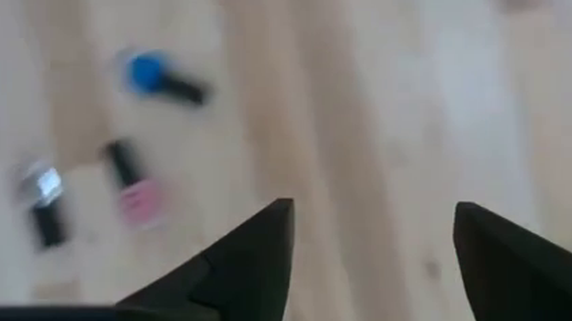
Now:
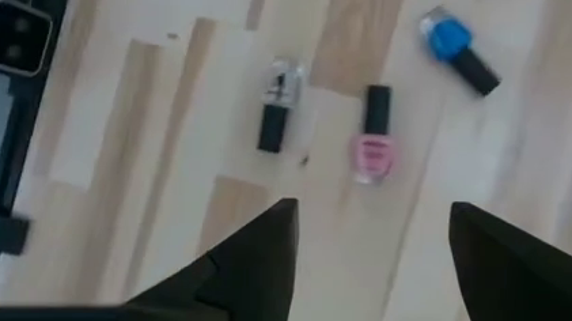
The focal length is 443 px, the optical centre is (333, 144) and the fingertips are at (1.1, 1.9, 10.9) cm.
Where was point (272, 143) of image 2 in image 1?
[53, 237]
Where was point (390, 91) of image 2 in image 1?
[121, 142]
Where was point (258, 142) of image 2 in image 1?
[44, 243]
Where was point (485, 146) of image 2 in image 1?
[226, 141]
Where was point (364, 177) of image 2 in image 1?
[144, 224]
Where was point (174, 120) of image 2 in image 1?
out of view
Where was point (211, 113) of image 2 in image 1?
out of view
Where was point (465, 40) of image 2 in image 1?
[153, 67]
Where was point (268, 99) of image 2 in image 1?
[31, 204]
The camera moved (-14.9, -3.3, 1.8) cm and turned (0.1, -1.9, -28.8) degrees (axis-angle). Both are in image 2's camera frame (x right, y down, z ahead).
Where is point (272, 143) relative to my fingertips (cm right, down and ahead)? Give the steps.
In image 1: (53, 237)
Lens distortion: small
With the camera's turn undone = (53, 237) rotated by (-0.1, 1.9, 28.8) degrees = (63, 96)
Disparity in x = 63 - 272 = -209 px
Pixels from centre = 63 - 333 = -270 px
Depth = (focal length * move right - pixels from centre * move ahead) / disparity = (443 * (-14.9) - (-270) * 1.8) / (-209) = (-6600.7 - (-486)) / (-209) = -6114.7 / (-209) = 29.3 cm
Right of the camera = (x - centre x) * depth / focal length = (272 - 333) * 29.3 / 443 = -4.0 cm
Down from the camera = (y - centre y) * depth / focal length = (143 - 144) * 29.3 / 443 = -0.1 cm
Offset = (right, down, depth) - fingertips = (-4.0, -0.1, 29.3) - (1.1, 1.9, 10.9) = (-5.1, -2.0, 18.4) cm
Between the fingers? no
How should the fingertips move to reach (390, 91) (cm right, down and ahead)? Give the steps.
In image 1: (121, 142)
Lens distortion: small
With the camera's turn undone = (121, 142) rotated by (-0.1, 1.9, 28.8) degrees = (165, 46)
Disparity in x = 165 - 390 = -225 px
Pixels from centre = 165 - 333 = -168 px
Depth = (focal length * move right - pixels from centre * move ahead) / disparity = (443 * (-14.9) - (-168) * 1.8) / (-225) = (-6600.7 - (-302.4)) / (-225) = -6298.3 / (-225) = 28.0 cm
Right of the camera = (x - centre x) * depth / focal length = (390 - 333) * 28.0 / 443 = 3.6 cm
Down from the camera = (y - centre y) * depth / focal length = (91 - 144) * 28.0 / 443 = -3.3 cm
Offset = (right, down, depth) - fingertips = (3.6, -3.3, 28.0) - (1.1, 1.9, 10.9) = (2.5, -5.2, 17.1) cm
Between the fingers? no
